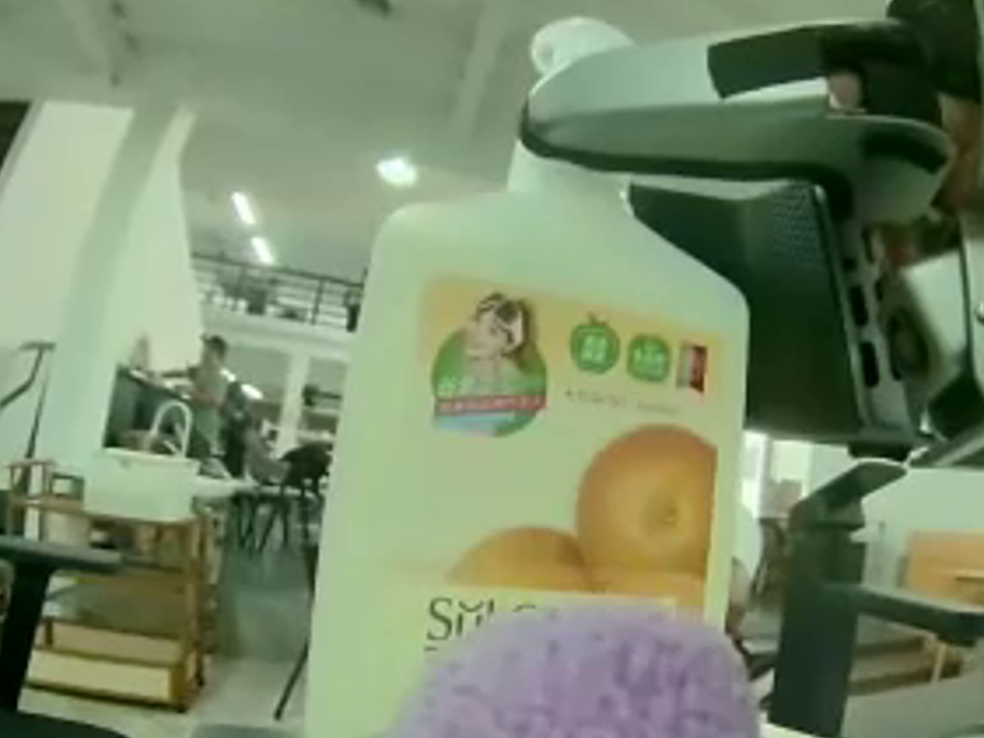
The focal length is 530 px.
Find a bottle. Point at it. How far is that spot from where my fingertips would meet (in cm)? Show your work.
Where the fingertips would meet: at (604, 690), depth ≈ 11.0 cm
Bottle: at (544, 372), depth ≈ 10.8 cm
Forward = object depth − fingertip depth = 10.8 − 11.0 = -0.2 cm
Right of the fingertips ≈ -1.3 cm
Down from the fingertips ≈ -6.9 cm
Total distance = √(forward² + right² + down²) = √((-0.2)² + (-1.3)² + (-6.9)²) = 7.0 cm
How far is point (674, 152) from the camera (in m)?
0.119
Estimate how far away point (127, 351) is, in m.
3.569
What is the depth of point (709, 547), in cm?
11.2
